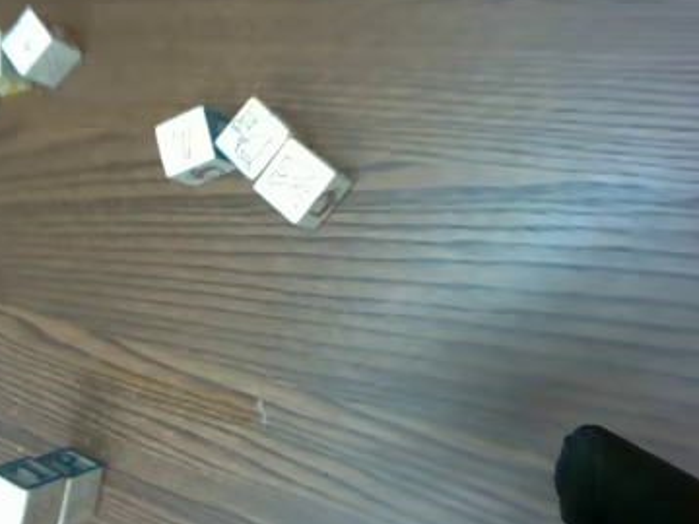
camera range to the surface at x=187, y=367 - 33.9 cm
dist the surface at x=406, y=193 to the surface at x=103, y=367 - 20.1 cm
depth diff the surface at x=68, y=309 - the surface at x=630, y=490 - 28.0 cm
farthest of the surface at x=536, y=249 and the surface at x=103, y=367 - the surface at x=103, y=367
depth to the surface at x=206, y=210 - 34.0 cm
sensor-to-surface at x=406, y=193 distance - 30.7 cm
